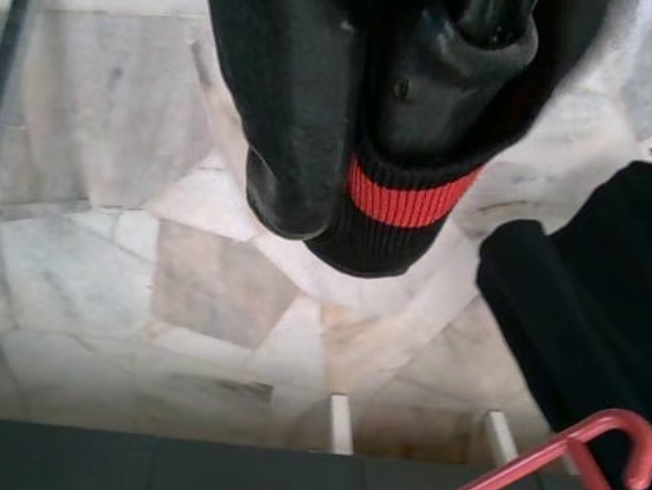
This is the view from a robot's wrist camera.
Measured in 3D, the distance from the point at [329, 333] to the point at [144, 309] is 37.6cm.
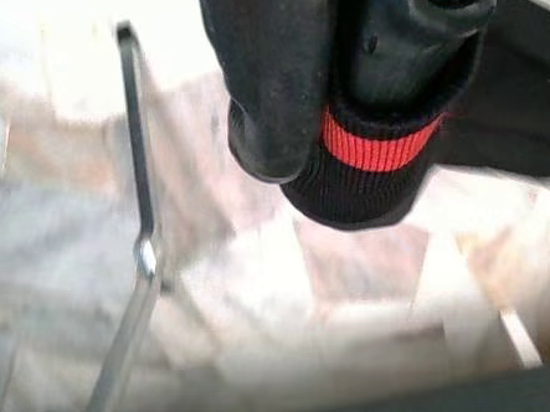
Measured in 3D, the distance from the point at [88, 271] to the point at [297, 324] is 47.1cm.
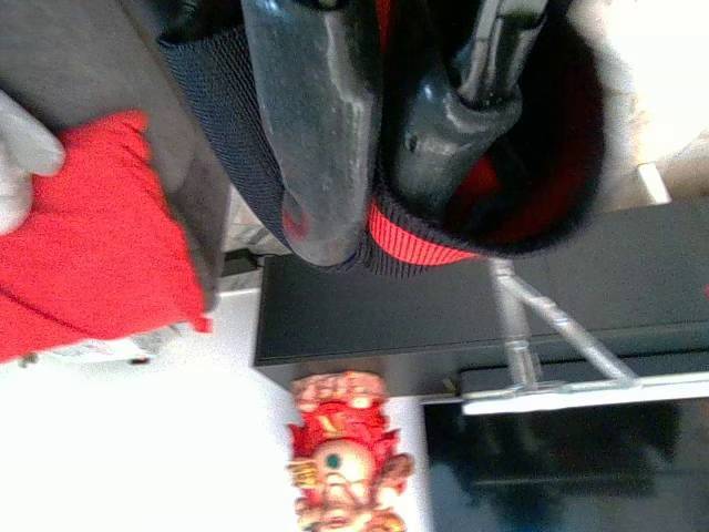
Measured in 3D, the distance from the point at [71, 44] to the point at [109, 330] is 42.1cm.
